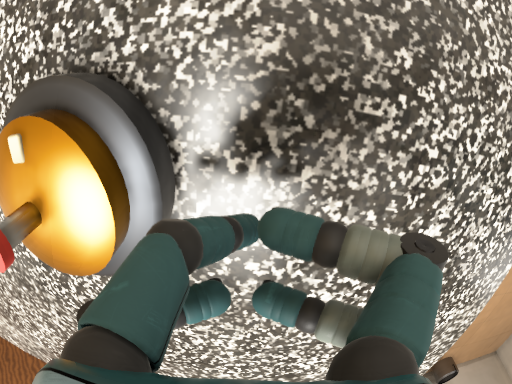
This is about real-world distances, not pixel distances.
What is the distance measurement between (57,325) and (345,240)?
0.410 metres

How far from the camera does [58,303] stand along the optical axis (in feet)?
0.798

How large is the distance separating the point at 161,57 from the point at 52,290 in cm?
28.9

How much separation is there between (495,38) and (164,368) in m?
0.492

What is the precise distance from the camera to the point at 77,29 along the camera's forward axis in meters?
0.122

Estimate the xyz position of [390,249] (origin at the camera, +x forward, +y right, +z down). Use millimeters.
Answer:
(70, 40, 17)

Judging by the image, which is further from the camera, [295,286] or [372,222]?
[295,286]

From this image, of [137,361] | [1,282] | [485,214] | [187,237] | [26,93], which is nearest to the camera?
[137,361]

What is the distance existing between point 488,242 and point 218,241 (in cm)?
26.2

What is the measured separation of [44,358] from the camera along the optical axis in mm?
353

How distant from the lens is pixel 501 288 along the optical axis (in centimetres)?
149.0

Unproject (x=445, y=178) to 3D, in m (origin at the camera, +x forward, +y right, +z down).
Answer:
(0.159, 0.140, -0.010)

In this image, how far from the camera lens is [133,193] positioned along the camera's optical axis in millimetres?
140

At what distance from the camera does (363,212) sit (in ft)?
0.568

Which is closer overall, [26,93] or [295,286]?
[26,93]

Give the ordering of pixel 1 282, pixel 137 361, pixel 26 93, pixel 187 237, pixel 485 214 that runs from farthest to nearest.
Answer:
1. pixel 1 282
2. pixel 485 214
3. pixel 26 93
4. pixel 187 237
5. pixel 137 361

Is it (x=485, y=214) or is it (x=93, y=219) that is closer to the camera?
(x=93, y=219)

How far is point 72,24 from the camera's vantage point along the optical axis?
12.1cm

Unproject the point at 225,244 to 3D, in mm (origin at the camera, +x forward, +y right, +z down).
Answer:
(91, -11, 18)

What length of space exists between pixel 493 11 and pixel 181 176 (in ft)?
0.850

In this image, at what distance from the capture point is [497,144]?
14.5 centimetres

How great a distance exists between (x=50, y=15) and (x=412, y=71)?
24.7cm

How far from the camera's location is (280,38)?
12.8 centimetres
